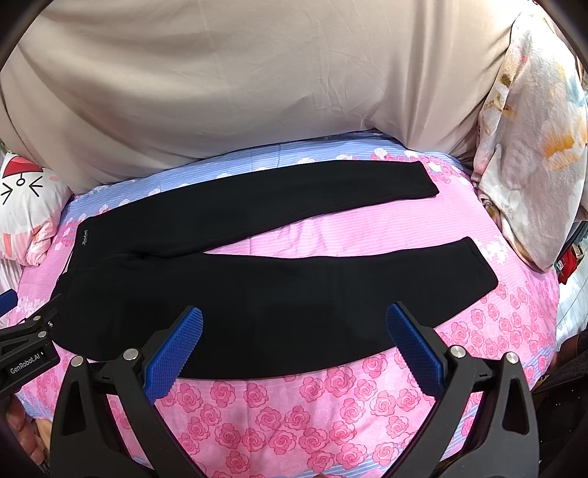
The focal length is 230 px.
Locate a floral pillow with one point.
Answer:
(528, 147)

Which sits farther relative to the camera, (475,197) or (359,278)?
(475,197)

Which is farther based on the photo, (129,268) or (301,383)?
(129,268)

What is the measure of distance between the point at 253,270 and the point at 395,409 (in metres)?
0.27

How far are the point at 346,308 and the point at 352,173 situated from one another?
0.29 m

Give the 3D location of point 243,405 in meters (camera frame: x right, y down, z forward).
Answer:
(-0.058, 0.193, 0.208)

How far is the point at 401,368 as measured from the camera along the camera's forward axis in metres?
0.22

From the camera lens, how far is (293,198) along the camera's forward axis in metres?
0.41

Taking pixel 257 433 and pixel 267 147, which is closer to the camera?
pixel 257 433

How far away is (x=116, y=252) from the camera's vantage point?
34.3 centimetres

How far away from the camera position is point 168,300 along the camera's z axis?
0.30m

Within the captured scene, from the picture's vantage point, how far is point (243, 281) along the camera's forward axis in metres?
0.32

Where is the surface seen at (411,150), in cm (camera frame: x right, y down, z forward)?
(31.3, -23.5, 51.1)

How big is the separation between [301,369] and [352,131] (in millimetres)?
544

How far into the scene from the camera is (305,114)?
1.345ft

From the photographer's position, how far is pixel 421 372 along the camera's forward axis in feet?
0.22

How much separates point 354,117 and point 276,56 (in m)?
0.23

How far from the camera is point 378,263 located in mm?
320
